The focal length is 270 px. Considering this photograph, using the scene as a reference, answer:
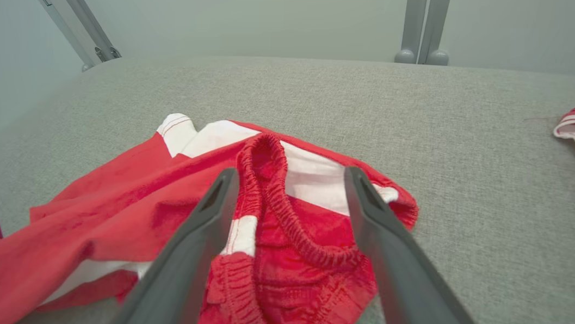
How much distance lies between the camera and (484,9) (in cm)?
46.5

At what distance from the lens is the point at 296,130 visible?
0.258 m

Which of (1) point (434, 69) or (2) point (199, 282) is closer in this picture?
(2) point (199, 282)

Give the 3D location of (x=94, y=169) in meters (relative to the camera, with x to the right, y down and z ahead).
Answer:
(-0.192, 0.008, 0.261)

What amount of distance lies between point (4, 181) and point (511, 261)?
0.485 metres

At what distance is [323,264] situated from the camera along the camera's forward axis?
14.7cm

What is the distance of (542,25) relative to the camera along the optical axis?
17.59 inches

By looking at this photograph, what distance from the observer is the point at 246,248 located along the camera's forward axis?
14.7 centimetres

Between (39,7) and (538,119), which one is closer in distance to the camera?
(538,119)

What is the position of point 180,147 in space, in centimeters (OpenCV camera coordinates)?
(-10.3, -1.4, 25.7)

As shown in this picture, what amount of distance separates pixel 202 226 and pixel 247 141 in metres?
0.103

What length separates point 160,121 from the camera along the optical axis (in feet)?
1.010

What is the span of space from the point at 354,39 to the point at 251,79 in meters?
0.354

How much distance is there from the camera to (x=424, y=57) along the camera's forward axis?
568 millimetres

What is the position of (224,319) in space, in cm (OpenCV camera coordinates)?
(-3.5, 8.9, 15.2)

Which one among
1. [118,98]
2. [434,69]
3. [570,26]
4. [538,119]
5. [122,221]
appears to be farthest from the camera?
[570,26]

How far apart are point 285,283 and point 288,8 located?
1.991 ft

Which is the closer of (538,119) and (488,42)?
(538,119)

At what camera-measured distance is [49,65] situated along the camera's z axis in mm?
737

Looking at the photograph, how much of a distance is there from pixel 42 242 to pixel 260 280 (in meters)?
0.142

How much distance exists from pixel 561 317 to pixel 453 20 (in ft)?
1.738

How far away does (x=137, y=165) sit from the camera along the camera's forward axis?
257mm

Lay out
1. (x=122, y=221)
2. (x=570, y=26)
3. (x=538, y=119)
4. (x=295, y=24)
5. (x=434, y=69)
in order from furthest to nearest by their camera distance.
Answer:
1. (x=295, y=24)
2. (x=570, y=26)
3. (x=434, y=69)
4. (x=538, y=119)
5. (x=122, y=221)
